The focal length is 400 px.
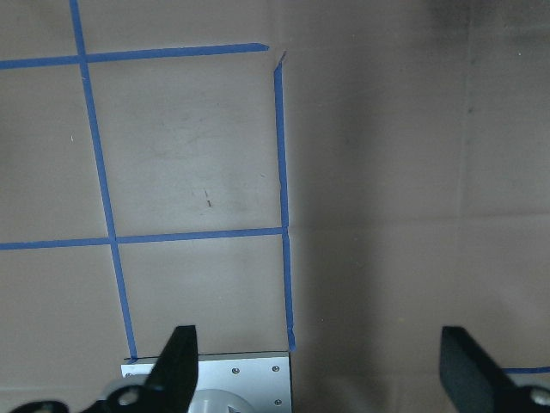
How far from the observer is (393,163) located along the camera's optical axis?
1.747ft

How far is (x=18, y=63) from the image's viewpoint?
491mm

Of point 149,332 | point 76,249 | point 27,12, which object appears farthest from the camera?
point 149,332

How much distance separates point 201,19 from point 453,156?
36.3 centimetres

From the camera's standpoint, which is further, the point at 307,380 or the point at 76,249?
the point at 307,380

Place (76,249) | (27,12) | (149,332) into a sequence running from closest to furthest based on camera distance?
1. (27,12)
2. (76,249)
3. (149,332)

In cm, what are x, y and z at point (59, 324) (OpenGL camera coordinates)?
(-32.8, -17.5, -59.0)

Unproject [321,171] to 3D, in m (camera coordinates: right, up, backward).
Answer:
(0.052, 0.046, -0.534)

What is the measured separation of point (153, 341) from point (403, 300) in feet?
1.23

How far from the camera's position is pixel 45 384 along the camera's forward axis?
61.6cm

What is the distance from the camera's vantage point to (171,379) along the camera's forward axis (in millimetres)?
111

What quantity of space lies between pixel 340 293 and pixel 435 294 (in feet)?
0.45

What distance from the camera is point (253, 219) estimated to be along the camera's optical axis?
0.55 meters

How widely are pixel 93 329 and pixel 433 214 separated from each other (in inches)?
20.37

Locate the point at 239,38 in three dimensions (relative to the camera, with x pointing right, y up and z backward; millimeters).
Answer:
(-52, 204, -489)

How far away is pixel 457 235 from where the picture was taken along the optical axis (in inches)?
22.07

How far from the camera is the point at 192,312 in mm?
586

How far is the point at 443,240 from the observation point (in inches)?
22.14

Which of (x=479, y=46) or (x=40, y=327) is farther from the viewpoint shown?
(x=40, y=327)

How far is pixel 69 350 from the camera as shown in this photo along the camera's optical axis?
601mm

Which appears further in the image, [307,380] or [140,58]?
[307,380]

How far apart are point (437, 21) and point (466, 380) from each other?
0.48 m

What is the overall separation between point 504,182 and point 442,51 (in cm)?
19.6
